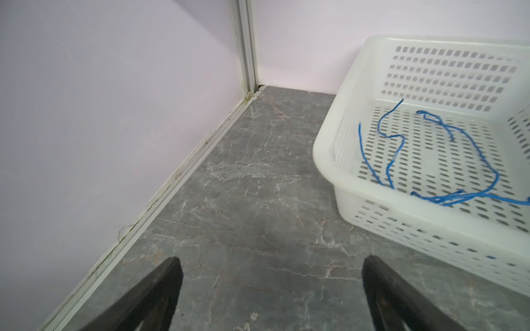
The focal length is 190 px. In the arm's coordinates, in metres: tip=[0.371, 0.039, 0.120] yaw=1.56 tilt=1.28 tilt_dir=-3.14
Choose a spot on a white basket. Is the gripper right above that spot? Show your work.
White basket: at (464, 79)
Where the gripper would land: (274, 315)
Gap right in the image ≈ 0.326 m
Gap up in the image ≈ 0.273 m
Image right, in the arm's axes = (cos(yaw), sin(yaw)) = (cos(1.56), sin(1.56)) = (0.011, 1.000)
Image up, in the arm's axes = (-sin(yaw), cos(yaw)) = (-1.000, 0.011)
Move = gap right · image right + gap up · image up = 0.326 · (0.011, 1.000) + 0.273 · (-1.000, 0.011) = (-0.269, 0.329) m
Target = tip + move = (0.371, 0.039) + (-0.269, 0.329) = (0.102, 0.368) m
Length of the move = √((-0.269)² + 0.329²) = 0.425 m
Lined up (within 0.02 m)? 0.425 ≥ 0.02, so no
